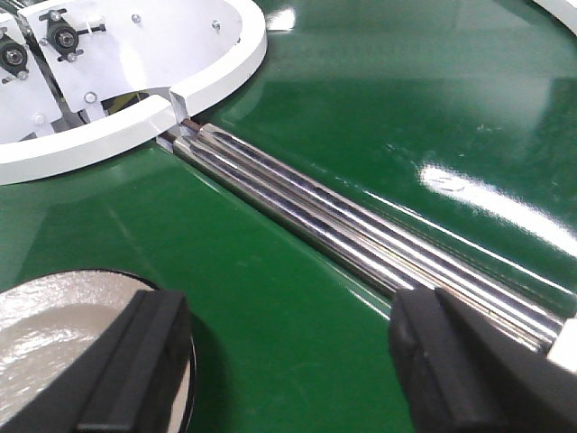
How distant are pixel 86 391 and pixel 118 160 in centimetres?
52.2

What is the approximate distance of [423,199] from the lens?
47.4 cm

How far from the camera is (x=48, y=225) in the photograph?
1.591 ft

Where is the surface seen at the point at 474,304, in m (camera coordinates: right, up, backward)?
(0.156, -0.084, -0.377)

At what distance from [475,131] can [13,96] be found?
86.3cm

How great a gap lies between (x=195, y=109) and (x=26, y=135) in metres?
0.547

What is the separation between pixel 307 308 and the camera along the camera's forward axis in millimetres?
382

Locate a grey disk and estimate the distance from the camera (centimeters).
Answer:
(64, 330), 35.2 centimeters

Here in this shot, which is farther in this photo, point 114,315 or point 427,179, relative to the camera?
point 427,179

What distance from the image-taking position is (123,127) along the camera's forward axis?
552mm

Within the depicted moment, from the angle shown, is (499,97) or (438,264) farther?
(499,97)

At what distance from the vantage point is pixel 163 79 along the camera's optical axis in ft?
3.323

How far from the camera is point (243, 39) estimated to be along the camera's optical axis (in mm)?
704

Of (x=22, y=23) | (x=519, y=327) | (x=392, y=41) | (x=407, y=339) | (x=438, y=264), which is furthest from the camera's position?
(x=22, y=23)

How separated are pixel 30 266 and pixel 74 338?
13.9cm

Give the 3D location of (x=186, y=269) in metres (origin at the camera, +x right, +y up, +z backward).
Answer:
(-0.097, -0.062, -0.427)

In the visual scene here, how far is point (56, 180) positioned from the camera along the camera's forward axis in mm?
539

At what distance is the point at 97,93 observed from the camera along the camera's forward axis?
39.93 inches
